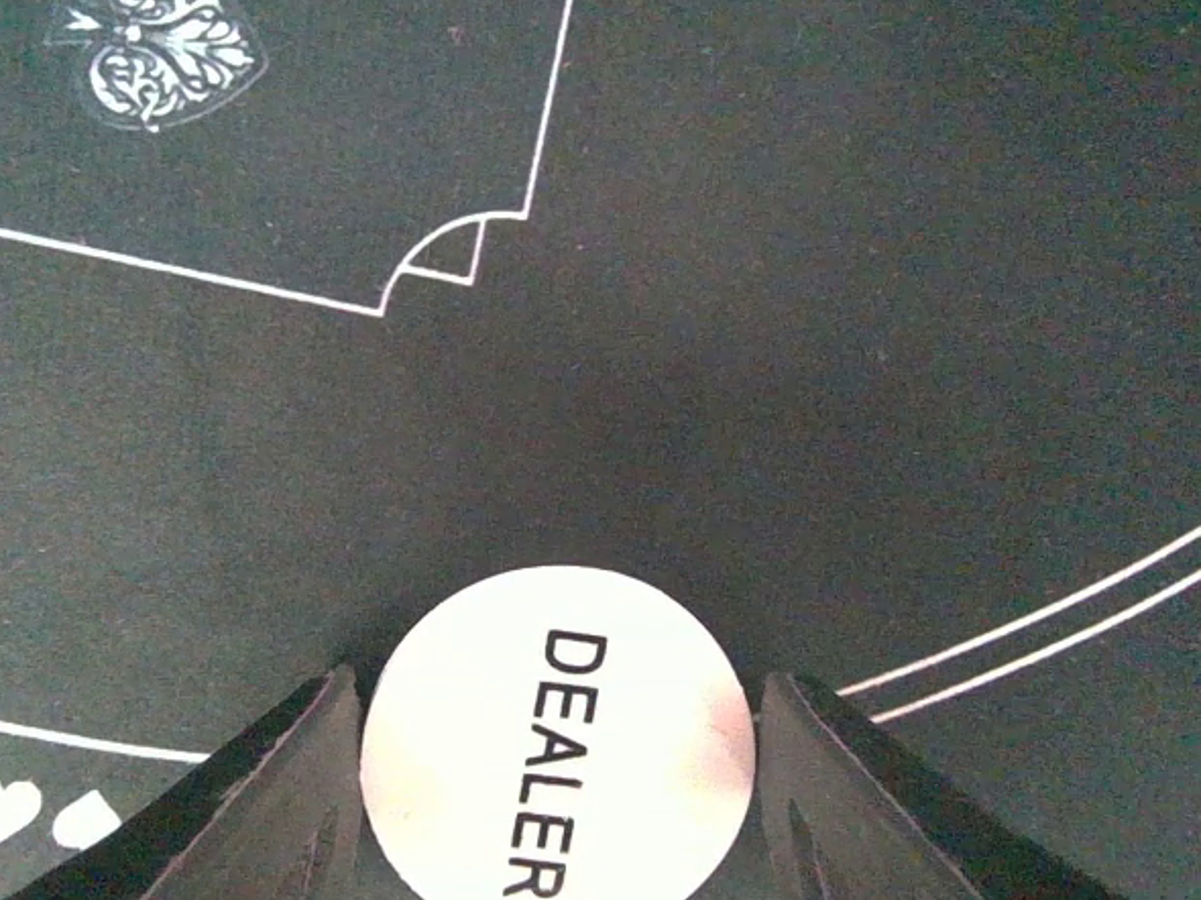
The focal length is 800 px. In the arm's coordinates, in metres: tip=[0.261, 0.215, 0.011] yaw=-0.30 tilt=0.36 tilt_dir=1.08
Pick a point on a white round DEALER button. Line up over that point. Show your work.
White round DEALER button: at (554, 766)
Where the gripper would land: (564, 719)
Gap right in the image ≈ -0.001 m
Gap up in the image ≈ -0.006 m
Image right, in the arm's axes = (cos(yaw), sin(yaw)) = (cos(-0.30), sin(-0.30)) = (0.955, -0.296)
Image up, in the arm's axes = (-sin(yaw), cos(yaw)) = (0.296, 0.955)
Move = gap right × image right + gap up × image up = -0.001 × (0.955, -0.296) + (-0.006) × (0.296, 0.955) = (-0.003, -0.005) m
Target = tip + move = (0.261, 0.215) + (-0.003, -0.005) = (0.258, 0.210) m
Distance to move = √((-0.003)² + (-0.005)²) = 0.006 m
Already lined up (within 0.02 m)? 0.006 < 0.02, so yes
